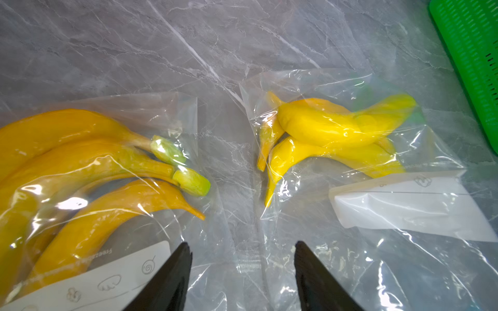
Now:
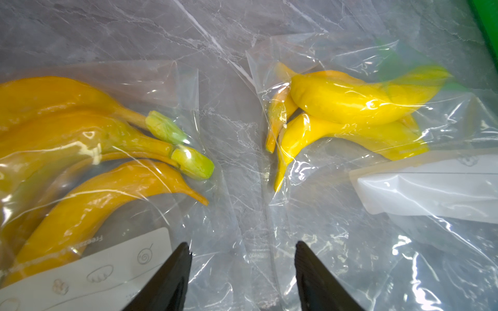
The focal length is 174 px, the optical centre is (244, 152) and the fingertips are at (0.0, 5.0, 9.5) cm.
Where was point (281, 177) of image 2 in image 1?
[271, 194]
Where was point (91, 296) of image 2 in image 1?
[101, 303]
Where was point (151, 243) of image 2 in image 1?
[154, 255]
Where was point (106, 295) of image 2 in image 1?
[113, 301]
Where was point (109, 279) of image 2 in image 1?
[117, 287]
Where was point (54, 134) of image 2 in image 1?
[73, 160]
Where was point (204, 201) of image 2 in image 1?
[201, 216]
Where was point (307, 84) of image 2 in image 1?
[292, 113]
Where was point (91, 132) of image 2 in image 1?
[104, 157]
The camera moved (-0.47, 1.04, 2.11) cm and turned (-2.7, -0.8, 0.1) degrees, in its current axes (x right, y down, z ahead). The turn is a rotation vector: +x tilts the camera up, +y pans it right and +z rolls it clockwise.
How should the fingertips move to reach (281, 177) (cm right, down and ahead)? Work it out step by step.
In image 1: (271, 194)
Lens distortion: small
With the camera's turn undone = (271, 194) rotated by (2.7, 0.8, -0.1) degrees = (273, 185)
Disparity in x = 273 − 281 = -8 px, too small to triangulate
Estimated depth ≈ 17.9 cm
Right of the camera ≈ 3.9 cm
Down from the camera ≈ 2.4 cm
Offset = (right, down, depth) − fingertips = (3.9, 2.4, 17.9) − (0.0, 5.0, 9.5) = (3.9, -2.6, 8.4) cm
Is that point where the fingertips would close? no
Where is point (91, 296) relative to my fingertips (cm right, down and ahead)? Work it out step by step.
In image 1: (101, 303)
Lens distortion: small
With the camera's turn undone = (101, 303) rotated by (2.7, 0.8, -0.1) degrees = (111, 288)
Disparity in x = 111 − 91 = 20 px
Pixels from centre = 111 − 244 = -133 px
Depth = (focal length × move right − pixels from centre × move ahead) / disparity = (174 × (-0.47) − (-133) × 2.11) / 20 = (-81.78 − (-280.63)) / 20 = 198.85 / 20 = 9.9 cm
Right of the camera ≈ -8.7 cm
Down from the camera ≈ 7.8 cm
Offset = (right, down, depth) − fingertips = (-8.7, 7.8, 9.9) − (0.0, 5.0, 9.5) = (-8.7, 2.8, 0.4) cm
Is that point where the fingertips would close? no
